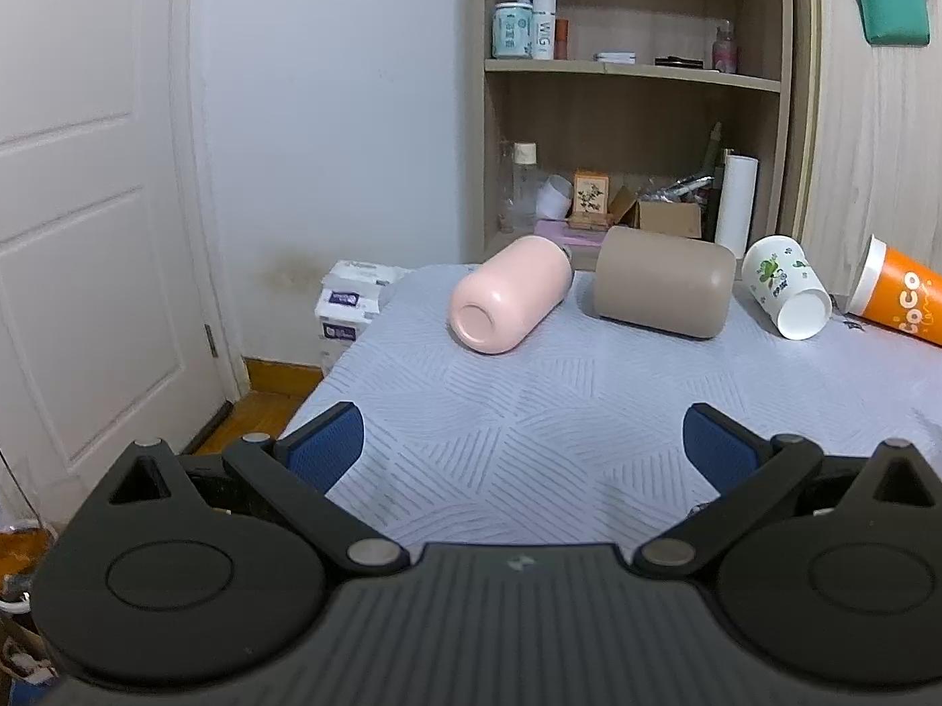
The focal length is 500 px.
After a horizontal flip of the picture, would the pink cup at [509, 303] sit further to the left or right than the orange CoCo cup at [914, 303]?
right
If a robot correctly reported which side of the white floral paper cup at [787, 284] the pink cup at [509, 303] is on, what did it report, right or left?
left
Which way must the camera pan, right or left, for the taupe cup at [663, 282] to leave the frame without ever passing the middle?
left
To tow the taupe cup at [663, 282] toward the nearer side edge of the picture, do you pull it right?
yes
